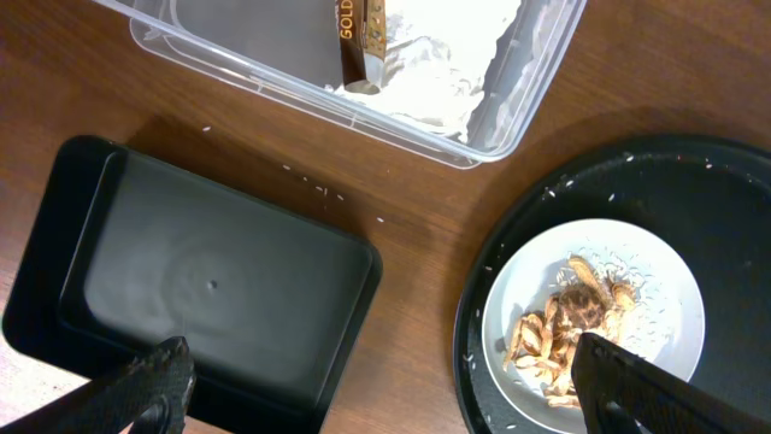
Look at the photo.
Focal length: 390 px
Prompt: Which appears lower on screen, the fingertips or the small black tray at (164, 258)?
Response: The fingertips

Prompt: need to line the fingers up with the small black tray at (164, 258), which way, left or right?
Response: left

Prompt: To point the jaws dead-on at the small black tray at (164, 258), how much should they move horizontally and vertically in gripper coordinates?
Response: Left: 7.8 inches; down: 4.5 inches

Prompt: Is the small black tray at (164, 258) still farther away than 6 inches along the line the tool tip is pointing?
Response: Yes

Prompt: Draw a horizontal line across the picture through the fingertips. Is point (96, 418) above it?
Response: No

